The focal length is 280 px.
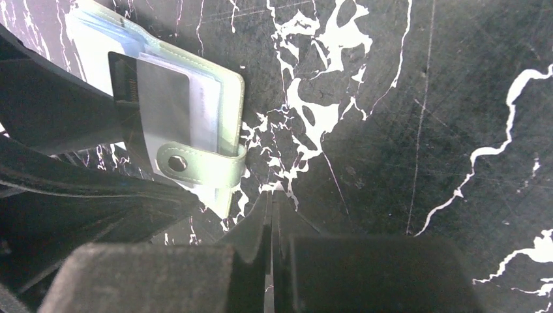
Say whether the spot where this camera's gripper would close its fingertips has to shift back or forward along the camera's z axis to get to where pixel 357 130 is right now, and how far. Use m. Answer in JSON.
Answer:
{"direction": "back", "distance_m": 0.035}

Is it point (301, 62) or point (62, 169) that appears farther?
point (301, 62)

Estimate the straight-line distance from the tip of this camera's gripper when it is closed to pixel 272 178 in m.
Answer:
0.011

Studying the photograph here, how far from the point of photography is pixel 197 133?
16.3cm

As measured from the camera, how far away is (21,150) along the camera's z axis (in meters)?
0.088

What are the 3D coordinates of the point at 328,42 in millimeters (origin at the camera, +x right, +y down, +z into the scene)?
(20, -45, 109)

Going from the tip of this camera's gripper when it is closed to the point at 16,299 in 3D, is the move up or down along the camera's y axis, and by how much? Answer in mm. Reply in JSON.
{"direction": "down", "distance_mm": 29}

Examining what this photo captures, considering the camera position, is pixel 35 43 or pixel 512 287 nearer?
pixel 512 287

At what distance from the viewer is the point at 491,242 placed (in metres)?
0.098

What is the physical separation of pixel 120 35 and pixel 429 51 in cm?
17.2

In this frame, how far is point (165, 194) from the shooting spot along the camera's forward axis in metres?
0.133

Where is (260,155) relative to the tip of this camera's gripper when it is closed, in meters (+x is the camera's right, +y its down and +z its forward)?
(-0.007, -0.021, 0.006)

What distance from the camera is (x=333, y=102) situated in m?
0.117

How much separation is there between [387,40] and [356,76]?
0.054 ft

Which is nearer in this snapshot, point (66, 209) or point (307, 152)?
point (66, 209)

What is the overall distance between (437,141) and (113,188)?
12.2cm

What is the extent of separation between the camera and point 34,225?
10.2cm

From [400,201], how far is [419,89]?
45 millimetres

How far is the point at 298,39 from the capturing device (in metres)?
0.116

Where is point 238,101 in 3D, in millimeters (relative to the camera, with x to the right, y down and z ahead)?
(-20, -29, 143)

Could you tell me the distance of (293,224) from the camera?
0.307 feet

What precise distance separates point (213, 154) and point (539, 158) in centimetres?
13.6

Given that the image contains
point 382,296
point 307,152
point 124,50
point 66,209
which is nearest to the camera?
point 382,296

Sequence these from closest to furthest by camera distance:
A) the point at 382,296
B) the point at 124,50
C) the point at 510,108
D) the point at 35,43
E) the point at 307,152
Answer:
the point at 382,296 < the point at 510,108 < the point at 307,152 < the point at 124,50 < the point at 35,43

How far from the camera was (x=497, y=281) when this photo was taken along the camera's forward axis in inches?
3.98

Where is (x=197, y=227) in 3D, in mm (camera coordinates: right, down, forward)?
(-65, 56, 232)

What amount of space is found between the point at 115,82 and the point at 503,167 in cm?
19.2
